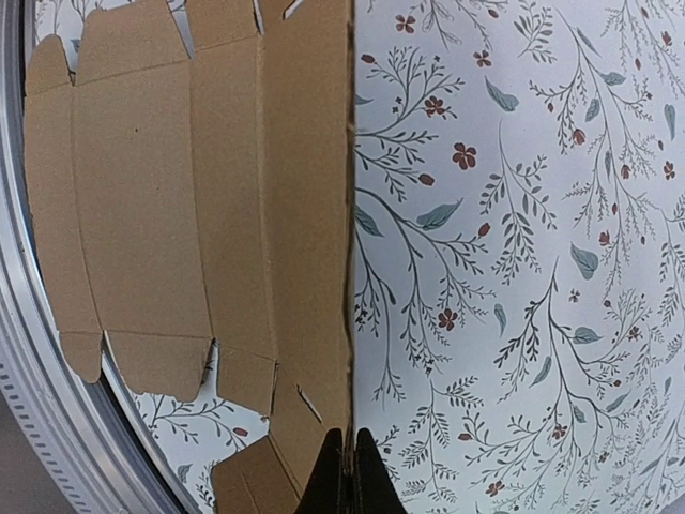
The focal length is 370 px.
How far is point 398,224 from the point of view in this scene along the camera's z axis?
0.718ft

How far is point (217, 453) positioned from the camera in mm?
243

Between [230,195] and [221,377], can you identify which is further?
[221,377]

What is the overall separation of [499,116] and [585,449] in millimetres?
306

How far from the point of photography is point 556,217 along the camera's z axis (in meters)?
0.221

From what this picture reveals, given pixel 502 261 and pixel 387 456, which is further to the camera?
pixel 387 456

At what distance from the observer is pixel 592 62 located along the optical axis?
203mm

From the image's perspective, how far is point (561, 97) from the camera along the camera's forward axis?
208 millimetres

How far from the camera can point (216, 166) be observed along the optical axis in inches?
7.38

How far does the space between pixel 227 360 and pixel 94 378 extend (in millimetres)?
114

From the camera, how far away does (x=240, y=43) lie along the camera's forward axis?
16.8 centimetres

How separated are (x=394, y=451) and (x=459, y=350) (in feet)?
0.305

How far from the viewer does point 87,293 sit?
21.0 cm

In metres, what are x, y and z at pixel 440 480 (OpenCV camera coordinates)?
(0.079, 0.185, 0.254)

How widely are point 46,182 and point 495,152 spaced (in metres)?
0.301

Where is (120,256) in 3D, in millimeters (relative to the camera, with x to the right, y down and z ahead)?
(-143, 1, 204)

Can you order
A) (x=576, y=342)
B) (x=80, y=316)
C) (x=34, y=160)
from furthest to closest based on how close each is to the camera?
(x=576, y=342) → (x=80, y=316) → (x=34, y=160)

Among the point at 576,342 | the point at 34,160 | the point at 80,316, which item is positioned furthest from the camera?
the point at 576,342

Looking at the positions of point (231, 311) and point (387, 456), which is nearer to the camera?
point (231, 311)

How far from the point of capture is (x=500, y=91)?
0.677 feet

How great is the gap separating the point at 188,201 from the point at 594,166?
27.3cm

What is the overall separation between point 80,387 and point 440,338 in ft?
0.931

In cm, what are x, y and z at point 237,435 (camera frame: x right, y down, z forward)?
(-7.9, 13.3, 24.0)
